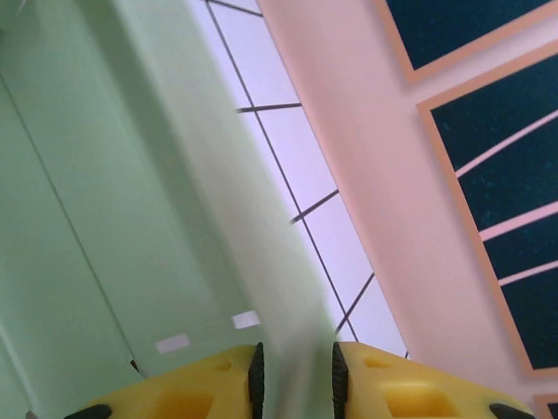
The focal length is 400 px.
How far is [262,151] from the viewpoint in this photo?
332 millimetres

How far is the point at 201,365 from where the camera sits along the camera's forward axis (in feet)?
0.252

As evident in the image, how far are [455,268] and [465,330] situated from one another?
76 millimetres

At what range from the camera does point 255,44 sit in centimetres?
38.6

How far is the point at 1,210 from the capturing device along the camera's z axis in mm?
155

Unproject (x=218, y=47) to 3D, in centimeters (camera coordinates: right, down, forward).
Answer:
(-4.9, -13.3, 33.0)

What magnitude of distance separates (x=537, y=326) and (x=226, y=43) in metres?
0.422

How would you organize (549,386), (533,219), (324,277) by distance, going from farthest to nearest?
(549,386), (533,219), (324,277)

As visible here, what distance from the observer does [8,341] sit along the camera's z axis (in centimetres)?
14.7

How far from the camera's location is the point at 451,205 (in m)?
0.421

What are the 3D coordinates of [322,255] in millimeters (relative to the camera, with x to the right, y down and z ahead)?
(39, 41, 356)

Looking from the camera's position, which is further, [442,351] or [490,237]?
[442,351]

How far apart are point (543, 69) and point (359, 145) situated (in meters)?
0.185

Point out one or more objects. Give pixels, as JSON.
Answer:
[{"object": "raised green wall", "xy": [180, 203]}]

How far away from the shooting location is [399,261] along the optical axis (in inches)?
18.12

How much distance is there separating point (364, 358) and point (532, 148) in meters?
0.383

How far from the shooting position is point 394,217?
45.1cm

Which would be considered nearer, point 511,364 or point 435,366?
point 511,364
